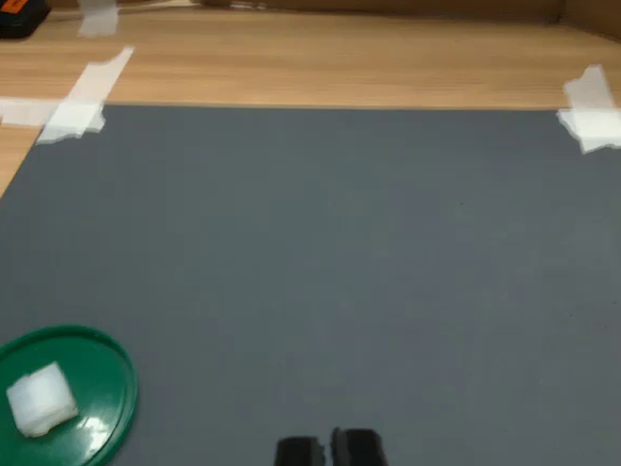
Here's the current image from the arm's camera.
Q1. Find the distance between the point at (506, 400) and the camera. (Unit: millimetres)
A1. 301 mm

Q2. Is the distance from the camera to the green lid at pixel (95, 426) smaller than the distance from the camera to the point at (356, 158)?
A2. Yes

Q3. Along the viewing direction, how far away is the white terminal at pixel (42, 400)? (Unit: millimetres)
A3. 292 mm

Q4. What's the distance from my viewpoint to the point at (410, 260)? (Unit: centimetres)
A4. 36.2 cm

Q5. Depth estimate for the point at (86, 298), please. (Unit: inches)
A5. 14.0 in

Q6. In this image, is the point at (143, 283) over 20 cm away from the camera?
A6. Yes

